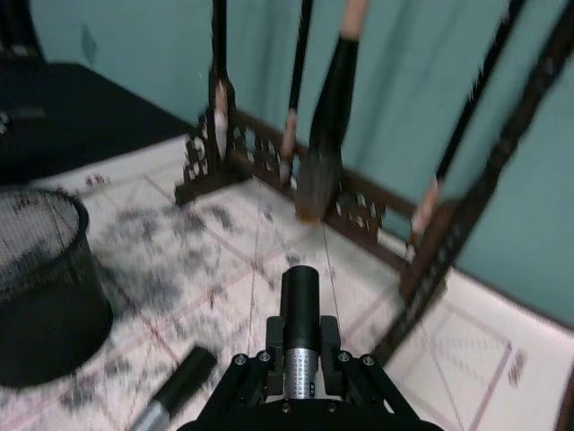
In this picture, how far from the camera is the spot at x=295, y=363? Reply in plain English. Roughly 6.0 in from the viewpoint.
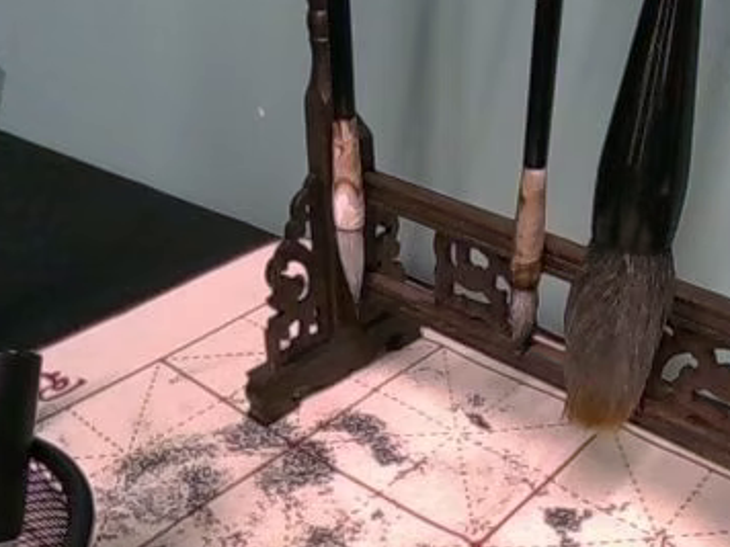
In this picture, how far from the camera is the spot at x=74, y=117? Reply in plain English. Roughly 25.4 in from the viewpoint.
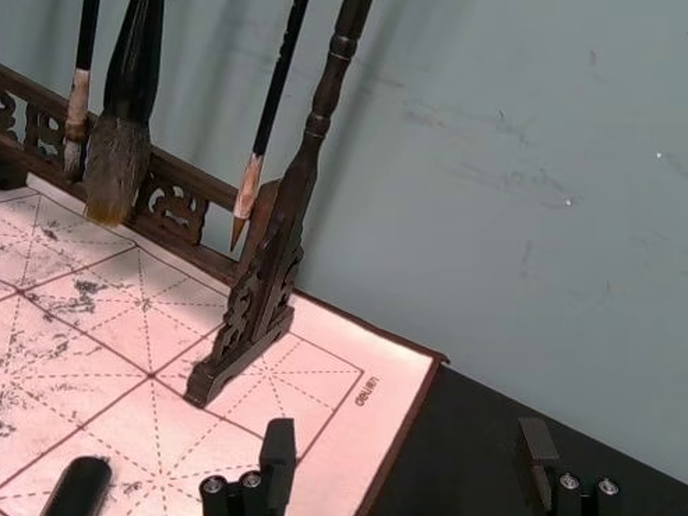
In this picture, how far from the camera is the spot at x=399, y=226? Reply in plain English. Roughly 16.2 in from the viewpoint.
